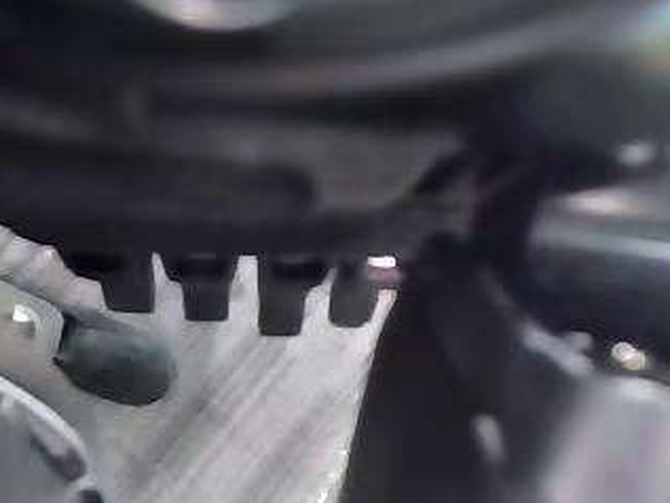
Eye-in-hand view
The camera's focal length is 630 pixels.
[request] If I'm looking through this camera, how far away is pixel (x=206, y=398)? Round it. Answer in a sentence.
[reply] The camera is 23 in from pixel (x=206, y=398).
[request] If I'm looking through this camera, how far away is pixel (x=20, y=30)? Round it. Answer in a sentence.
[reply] The camera is 2 in from pixel (x=20, y=30).
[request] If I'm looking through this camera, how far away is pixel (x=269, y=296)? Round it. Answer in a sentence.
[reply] The camera is 5 in from pixel (x=269, y=296).
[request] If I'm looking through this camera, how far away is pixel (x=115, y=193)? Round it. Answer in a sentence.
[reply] The camera is 2 in from pixel (x=115, y=193).
